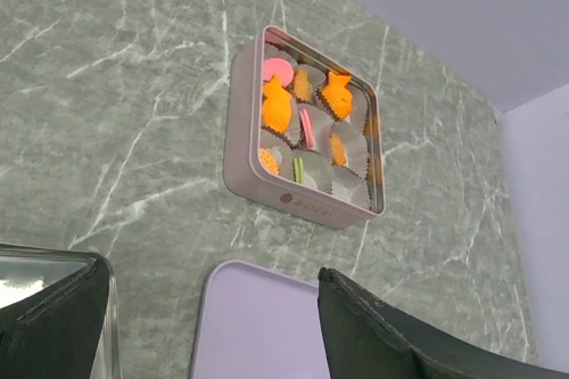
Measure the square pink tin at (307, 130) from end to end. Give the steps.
True size: about 19.8 cm
Edges: (301, 216), (314, 49)
Size in pixels = sqrt((314 - 301)^2 + (216 - 49)^2) = 168 px
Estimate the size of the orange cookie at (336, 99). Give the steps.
True size: about 5.0 cm
Edges: (336, 74), (336, 116)
Size in pixels = 116 - 74 = 42 px
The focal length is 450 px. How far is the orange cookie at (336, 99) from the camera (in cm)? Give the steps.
Depth = focal length * true size / size in pixels = 450 * 5.0 / 42 = 53.6 cm
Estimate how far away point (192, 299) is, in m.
0.397
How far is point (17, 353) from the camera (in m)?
0.087
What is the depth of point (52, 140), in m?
0.365
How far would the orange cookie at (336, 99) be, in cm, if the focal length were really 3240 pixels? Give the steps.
Depth = focal length * true size / size in pixels = 3240 * 5.0 / 42 = 385.7 cm
